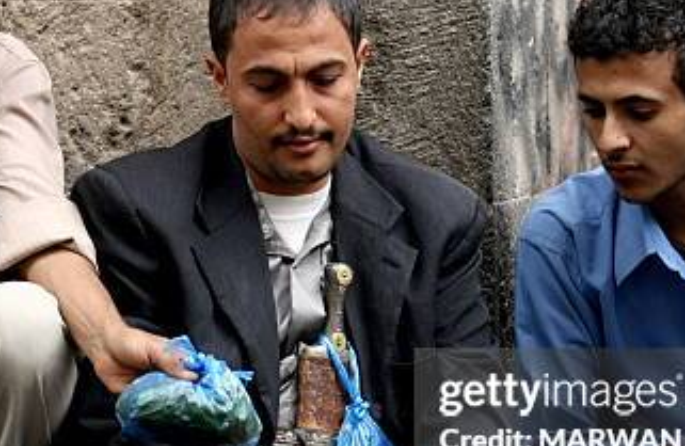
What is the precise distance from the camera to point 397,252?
5.10m

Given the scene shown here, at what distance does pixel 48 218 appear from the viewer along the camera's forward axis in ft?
16.5

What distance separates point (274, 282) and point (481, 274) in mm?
831

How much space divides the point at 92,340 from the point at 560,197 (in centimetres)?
98

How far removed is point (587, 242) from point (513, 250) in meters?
0.72

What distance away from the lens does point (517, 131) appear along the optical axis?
5879 millimetres

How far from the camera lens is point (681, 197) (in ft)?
16.6

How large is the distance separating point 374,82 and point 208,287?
3.30 ft

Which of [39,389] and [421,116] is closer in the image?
[39,389]

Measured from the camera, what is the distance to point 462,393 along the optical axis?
5027 millimetres

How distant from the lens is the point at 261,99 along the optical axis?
5011 millimetres

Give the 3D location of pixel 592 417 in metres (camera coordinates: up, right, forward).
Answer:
(-0.37, 0.47, 5.03)

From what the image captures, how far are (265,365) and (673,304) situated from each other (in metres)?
0.78

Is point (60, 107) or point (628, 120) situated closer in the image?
point (628, 120)

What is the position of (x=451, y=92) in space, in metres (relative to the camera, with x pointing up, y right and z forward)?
(0.28, 0.24, 5.79)

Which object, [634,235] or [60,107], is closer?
[634,235]

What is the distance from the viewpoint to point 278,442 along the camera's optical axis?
4.95 metres

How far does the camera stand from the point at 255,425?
4781 millimetres

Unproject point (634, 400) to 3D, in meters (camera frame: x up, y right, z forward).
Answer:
(-0.34, 0.55, 5.05)

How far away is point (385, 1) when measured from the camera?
19.2 ft

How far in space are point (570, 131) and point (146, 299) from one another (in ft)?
4.99
